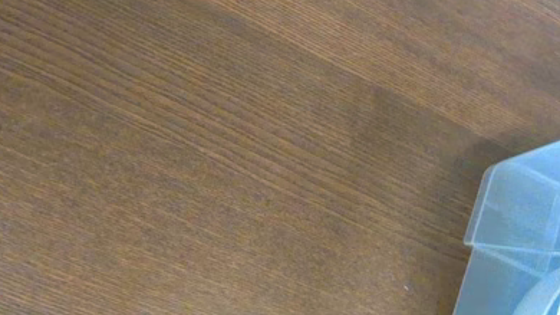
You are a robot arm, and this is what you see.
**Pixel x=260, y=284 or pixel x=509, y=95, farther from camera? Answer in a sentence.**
My answer is pixel x=509, y=95.

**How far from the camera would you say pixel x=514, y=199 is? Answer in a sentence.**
Its depth is about 38.0 cm.

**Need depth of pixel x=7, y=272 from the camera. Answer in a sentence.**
It's 26.6 cm away.

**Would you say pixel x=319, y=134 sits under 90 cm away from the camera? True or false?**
True.

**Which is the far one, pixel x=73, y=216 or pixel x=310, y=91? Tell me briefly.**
Probably pixel x=310, y=91.

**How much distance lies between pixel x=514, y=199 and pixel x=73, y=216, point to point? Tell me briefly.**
Straight line: 32.8 cm.

